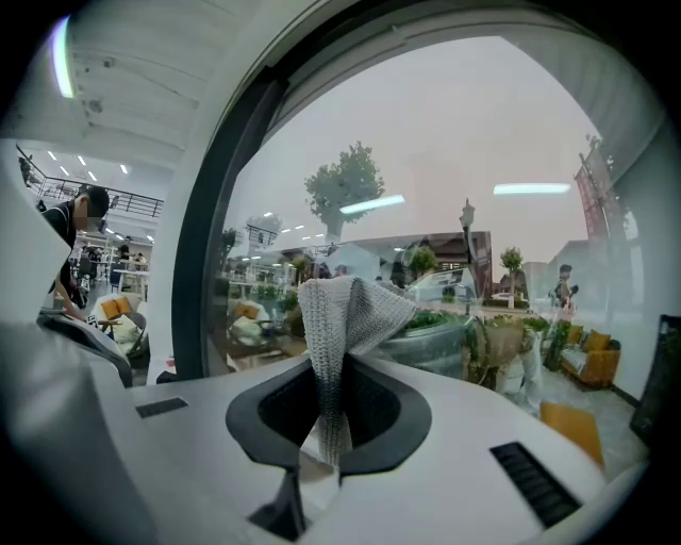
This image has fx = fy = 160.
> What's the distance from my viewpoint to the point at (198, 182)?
49.1 centimetres
